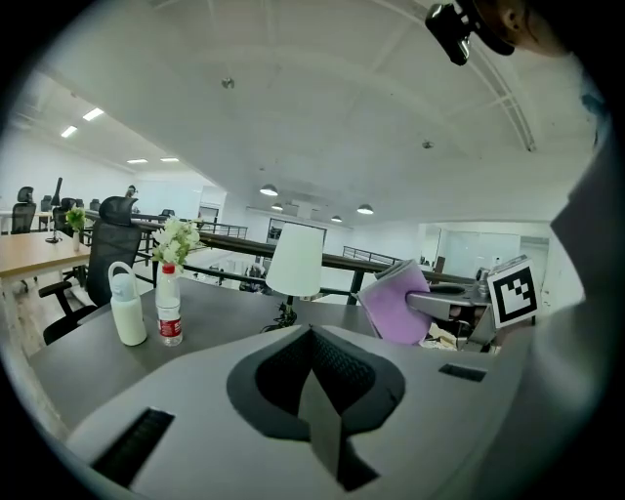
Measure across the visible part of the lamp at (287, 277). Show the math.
Physical size ≈ 13.8 cm
Endpoints: (267, 276), (319, 279)
Size in pixels = √((319 - 267)² + (279 - 276)²) = 52 px
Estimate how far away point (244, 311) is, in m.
0.559
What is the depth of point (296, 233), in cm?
35.9
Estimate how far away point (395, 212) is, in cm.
472.6
